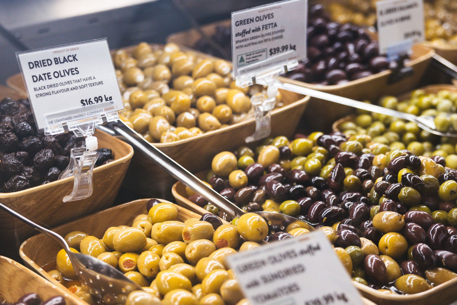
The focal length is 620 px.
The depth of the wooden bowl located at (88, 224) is 57.1 centimeters.
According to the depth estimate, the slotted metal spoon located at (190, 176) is 58.9 centimeters from the camera.
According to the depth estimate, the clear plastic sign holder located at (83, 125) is 55.0 centimeters from the camera.
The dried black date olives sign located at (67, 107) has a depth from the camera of 54.1 centimeters.
